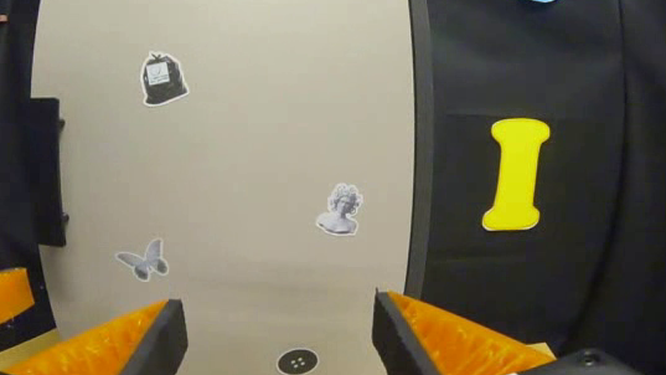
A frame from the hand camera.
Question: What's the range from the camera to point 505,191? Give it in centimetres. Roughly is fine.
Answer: 97 centimetres

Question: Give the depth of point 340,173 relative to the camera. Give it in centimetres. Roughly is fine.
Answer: 34 centimetres

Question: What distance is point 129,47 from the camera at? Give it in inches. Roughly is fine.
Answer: 13 inches

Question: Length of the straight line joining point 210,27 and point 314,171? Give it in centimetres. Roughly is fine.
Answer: 18 centimetres

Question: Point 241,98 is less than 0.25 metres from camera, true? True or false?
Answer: false

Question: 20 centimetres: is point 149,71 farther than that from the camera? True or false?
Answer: true

